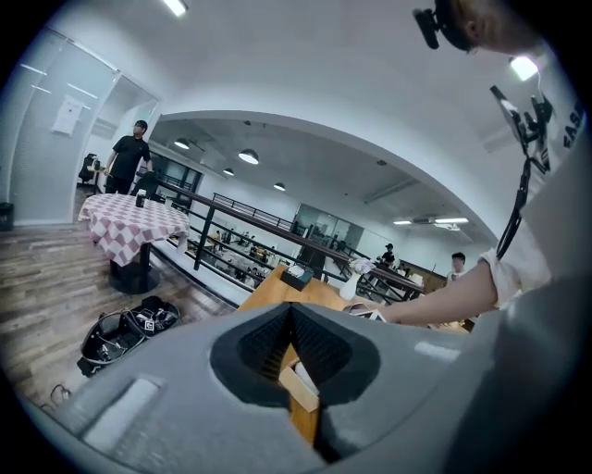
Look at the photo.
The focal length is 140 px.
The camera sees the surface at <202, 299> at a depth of 128.6 centimetres.
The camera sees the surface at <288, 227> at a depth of 691.7 centimetres.
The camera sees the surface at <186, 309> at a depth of 104.4 centimetres.
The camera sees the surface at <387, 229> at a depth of 583.6 centimetres.
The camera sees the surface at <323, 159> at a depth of 406.7 centimetres.
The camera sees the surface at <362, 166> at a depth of 359.1 centimetres.
